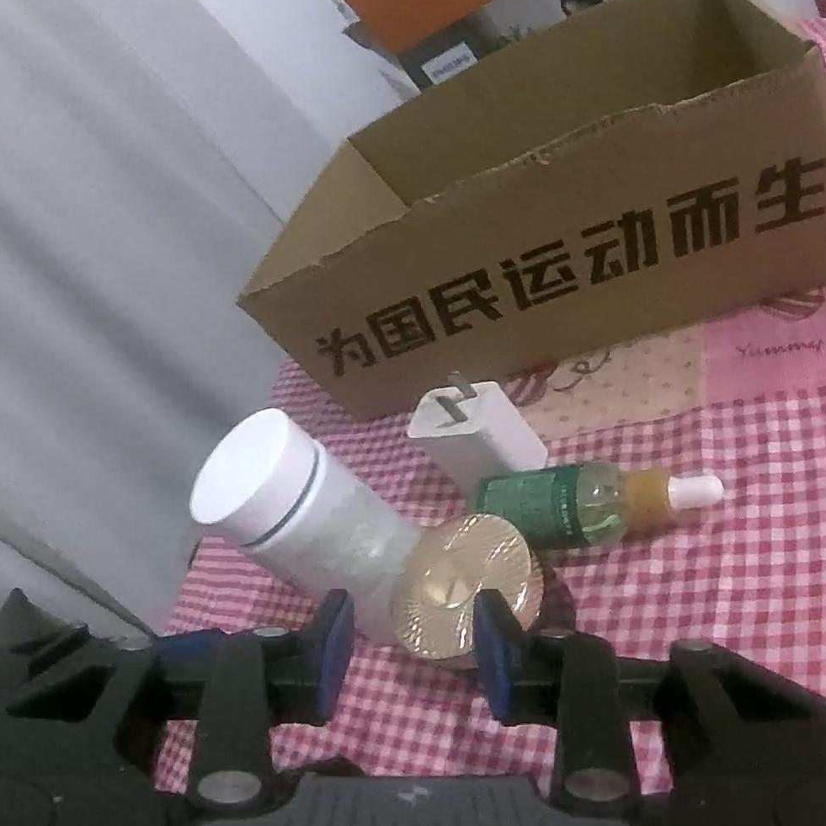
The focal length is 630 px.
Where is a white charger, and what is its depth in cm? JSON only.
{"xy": [472, 433], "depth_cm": 24.0}
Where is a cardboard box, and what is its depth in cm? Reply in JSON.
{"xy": [641, 167], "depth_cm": 20.6}
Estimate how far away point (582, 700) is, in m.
0.074
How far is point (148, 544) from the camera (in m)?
1.189
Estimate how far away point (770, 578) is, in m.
0.175
